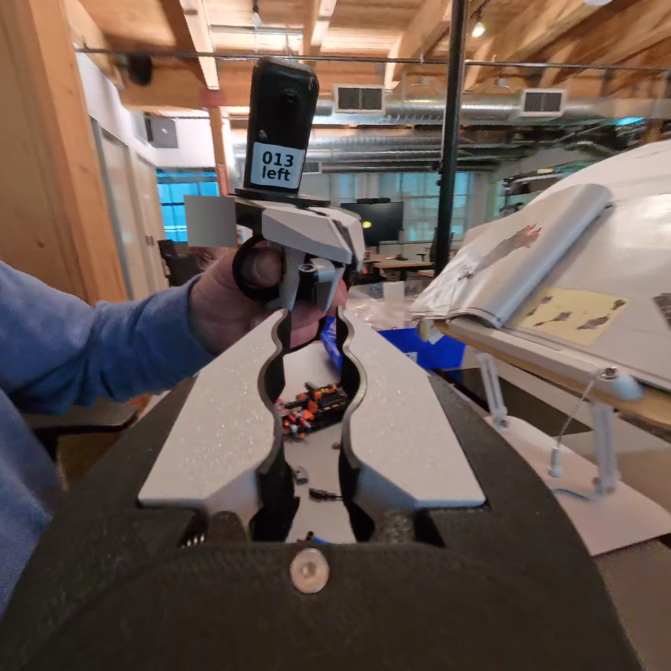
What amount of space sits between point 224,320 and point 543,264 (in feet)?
1.142

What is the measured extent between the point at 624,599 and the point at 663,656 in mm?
38

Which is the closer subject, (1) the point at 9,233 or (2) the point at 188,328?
(2) the point at 188,328

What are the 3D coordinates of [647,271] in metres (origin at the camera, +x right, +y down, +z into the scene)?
(0.272, -0.055, 0.313)

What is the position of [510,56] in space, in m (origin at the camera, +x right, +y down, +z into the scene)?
(2.124, -3.415, 4.324)

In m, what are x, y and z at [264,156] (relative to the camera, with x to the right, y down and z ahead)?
(-0.055, -0.134, 0.250)

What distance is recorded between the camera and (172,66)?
4.417 metres

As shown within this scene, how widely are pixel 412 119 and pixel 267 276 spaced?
5611 millimetres

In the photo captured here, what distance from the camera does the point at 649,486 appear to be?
0.401 meters

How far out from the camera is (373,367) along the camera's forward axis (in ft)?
0.323

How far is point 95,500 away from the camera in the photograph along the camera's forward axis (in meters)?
0.058

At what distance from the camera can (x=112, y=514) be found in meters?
0.056

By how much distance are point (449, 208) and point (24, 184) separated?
115.1 centimetres

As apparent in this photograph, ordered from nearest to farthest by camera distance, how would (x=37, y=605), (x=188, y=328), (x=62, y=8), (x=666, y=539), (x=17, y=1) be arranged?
(x=37, y=605) < (x=188, y=328) < (x=666, y=539) < (x=17, y=1) < (x=62, y=8)

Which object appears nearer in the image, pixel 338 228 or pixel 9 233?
pixel 338 228

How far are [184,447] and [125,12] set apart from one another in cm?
536.5

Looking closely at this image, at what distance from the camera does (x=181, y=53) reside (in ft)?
11.130

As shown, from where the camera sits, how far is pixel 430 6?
363.9 centimetres

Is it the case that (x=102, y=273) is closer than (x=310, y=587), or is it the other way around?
(x=310, y=587)

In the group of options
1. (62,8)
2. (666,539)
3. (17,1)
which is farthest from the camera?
(62,8)

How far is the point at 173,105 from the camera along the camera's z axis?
178.45 inches

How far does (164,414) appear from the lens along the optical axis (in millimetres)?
78

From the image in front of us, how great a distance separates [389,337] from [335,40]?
5178mm
